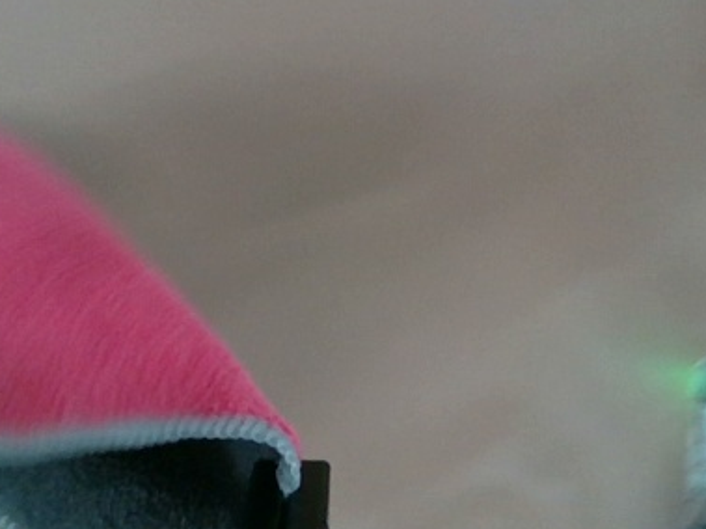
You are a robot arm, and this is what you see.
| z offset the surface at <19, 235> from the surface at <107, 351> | 1.7 in |
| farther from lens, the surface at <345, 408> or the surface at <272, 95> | the surface at <345, 408> |
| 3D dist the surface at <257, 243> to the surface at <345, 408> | 7.2 in |
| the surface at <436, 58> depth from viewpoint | 22.9 in |
